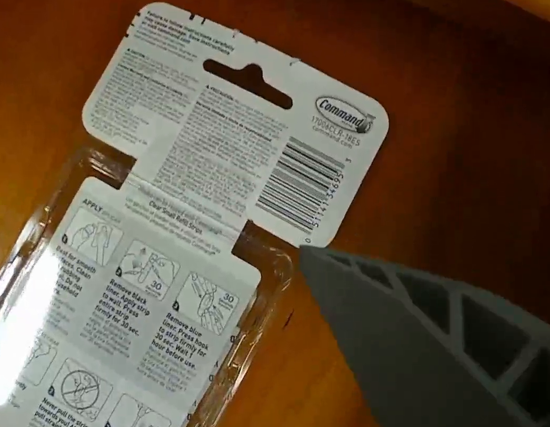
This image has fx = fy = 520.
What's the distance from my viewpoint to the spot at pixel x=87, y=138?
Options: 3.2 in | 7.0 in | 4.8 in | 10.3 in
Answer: 7.0 in
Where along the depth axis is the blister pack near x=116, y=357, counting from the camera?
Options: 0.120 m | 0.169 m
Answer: 0.169 m
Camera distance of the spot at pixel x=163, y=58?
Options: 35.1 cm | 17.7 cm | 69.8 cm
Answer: 17.7 cm
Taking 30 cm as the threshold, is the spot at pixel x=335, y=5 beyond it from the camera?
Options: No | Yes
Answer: No
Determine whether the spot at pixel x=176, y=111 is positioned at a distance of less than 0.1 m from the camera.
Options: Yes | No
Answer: No
